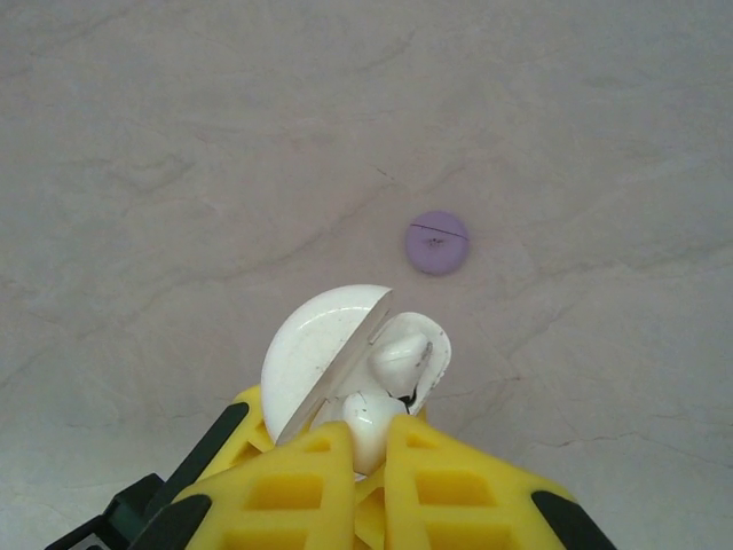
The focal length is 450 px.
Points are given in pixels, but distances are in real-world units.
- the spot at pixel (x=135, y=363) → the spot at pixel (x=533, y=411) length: 0.342 m
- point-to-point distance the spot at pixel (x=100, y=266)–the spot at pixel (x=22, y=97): 0.245 m
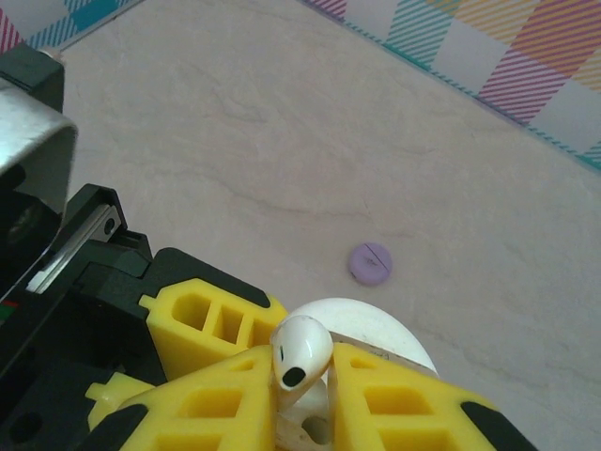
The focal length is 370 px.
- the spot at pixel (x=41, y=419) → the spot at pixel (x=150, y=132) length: 0.487 m
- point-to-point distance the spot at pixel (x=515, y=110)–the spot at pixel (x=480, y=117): 0.061 m
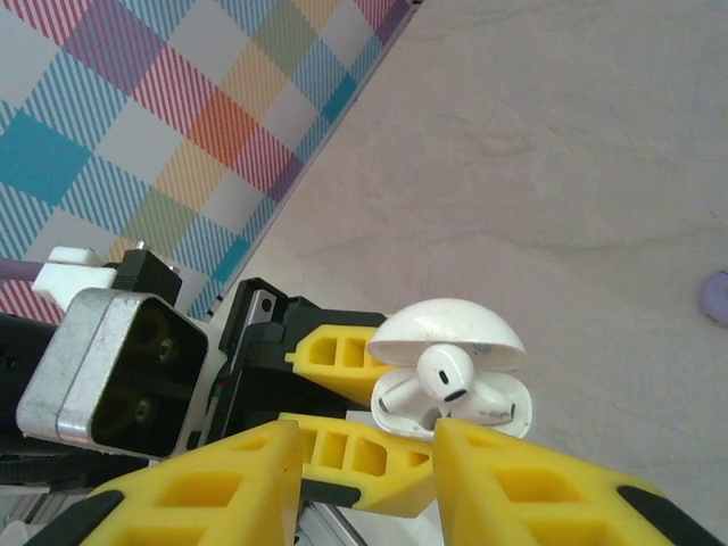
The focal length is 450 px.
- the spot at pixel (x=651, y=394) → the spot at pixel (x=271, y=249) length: 0.525 m
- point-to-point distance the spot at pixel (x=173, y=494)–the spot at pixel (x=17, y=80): 0.621 m
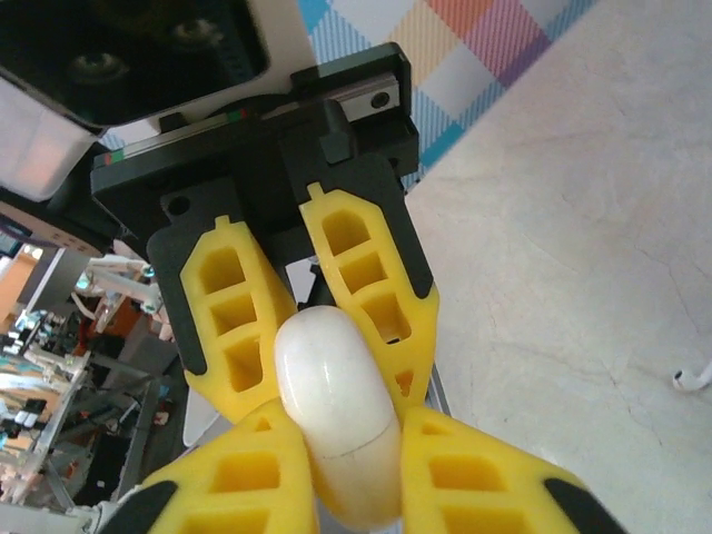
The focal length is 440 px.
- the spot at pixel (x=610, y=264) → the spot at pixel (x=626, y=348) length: 0.080 m
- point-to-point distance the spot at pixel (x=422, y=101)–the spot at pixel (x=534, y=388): 0.483 m
